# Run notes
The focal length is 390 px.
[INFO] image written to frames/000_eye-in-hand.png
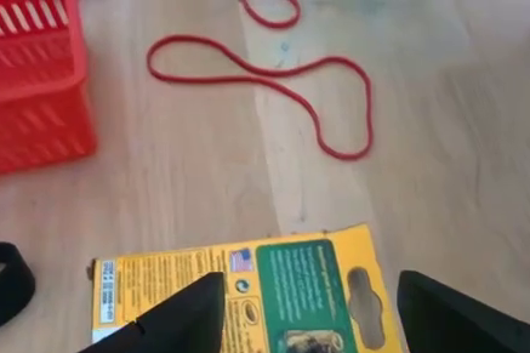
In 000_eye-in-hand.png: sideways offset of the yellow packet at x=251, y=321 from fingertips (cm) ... left 1.9
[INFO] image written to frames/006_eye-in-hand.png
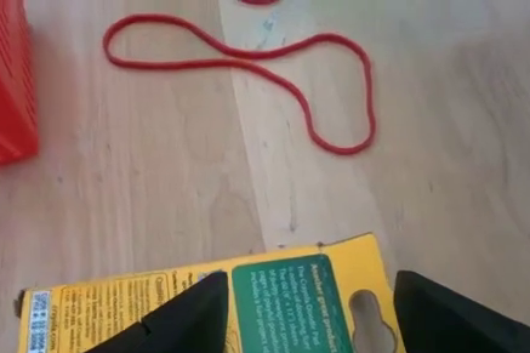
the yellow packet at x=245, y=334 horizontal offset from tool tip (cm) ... left 1.9
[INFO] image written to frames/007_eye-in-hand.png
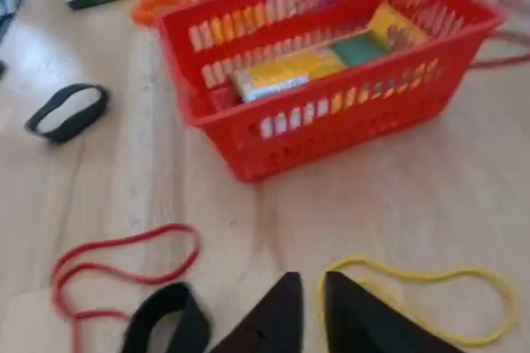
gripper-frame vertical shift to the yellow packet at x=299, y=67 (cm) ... up 5.9
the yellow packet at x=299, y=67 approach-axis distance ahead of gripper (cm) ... 16.9
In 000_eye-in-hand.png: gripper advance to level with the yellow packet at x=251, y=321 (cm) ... 3.6
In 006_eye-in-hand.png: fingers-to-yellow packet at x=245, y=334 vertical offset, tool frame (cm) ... down 2.2
